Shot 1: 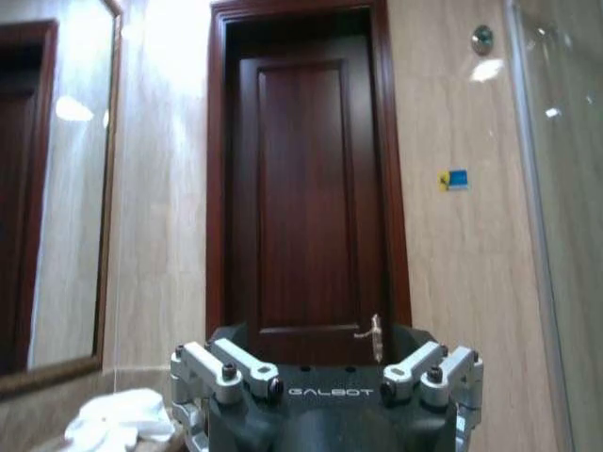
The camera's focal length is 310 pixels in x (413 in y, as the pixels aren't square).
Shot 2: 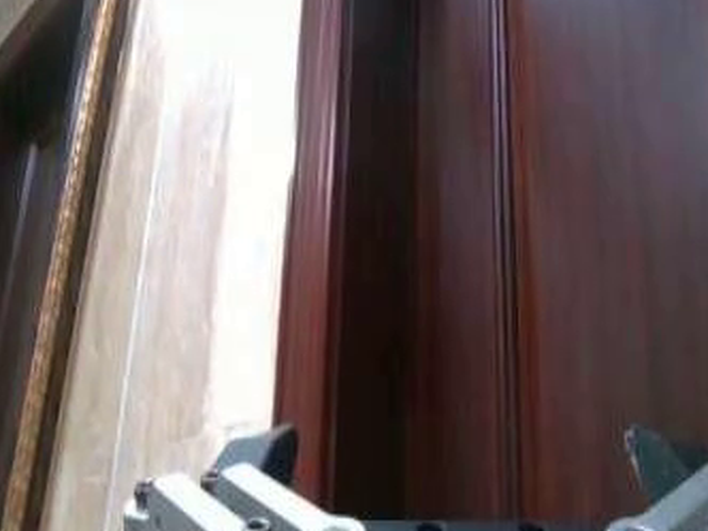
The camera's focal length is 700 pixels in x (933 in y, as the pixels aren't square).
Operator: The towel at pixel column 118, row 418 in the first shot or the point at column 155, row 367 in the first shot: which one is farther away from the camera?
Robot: The point at column 155, row 367 in the first shot
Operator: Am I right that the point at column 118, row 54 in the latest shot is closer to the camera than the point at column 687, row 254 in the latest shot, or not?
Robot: No
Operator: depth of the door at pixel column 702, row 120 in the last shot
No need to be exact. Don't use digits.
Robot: Fifty-two centimetres
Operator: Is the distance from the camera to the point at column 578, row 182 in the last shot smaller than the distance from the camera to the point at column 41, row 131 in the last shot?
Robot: Yes
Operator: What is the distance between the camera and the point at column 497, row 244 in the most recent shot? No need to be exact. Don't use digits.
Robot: Sixty-six centimetres
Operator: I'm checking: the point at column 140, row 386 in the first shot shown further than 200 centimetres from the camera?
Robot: No
